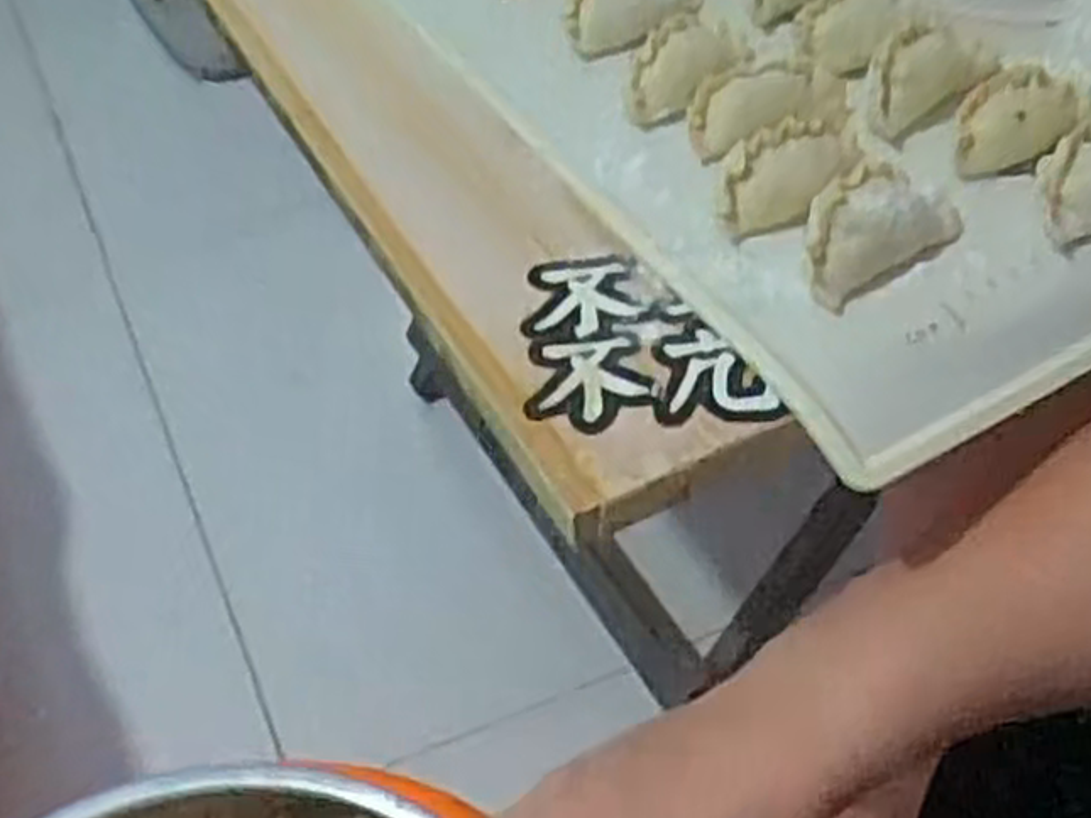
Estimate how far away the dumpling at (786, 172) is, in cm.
41.4
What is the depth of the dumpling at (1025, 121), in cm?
43.3
